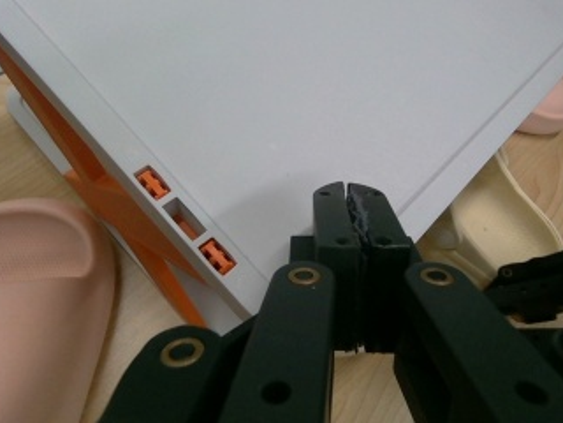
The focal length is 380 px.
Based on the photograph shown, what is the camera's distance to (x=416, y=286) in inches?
2.63

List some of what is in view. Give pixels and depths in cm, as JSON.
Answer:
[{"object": "shelf", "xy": [305, 97], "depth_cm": 12.9}]

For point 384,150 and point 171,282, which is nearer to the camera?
point 384,150

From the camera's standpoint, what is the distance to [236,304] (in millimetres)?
100

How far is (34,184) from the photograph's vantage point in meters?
0.28

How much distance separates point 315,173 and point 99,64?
0.07 meters

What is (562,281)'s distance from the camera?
0.617ft

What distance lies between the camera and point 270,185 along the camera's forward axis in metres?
0.12

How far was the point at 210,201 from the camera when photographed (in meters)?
0.11

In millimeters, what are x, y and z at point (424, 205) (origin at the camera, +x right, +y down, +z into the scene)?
(47, -2, 121)

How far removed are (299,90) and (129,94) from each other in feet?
0.18

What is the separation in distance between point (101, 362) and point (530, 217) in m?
0.27

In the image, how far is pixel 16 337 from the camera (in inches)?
7.10

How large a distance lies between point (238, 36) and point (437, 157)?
8.1cm

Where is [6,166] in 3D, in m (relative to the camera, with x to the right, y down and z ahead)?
(-0.191, -0.031, 0.277)

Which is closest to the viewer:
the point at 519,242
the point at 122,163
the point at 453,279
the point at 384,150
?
the point at 453,279

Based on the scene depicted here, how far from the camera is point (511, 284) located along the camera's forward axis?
0.20 metres

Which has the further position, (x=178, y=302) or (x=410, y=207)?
(x=178, y=302)
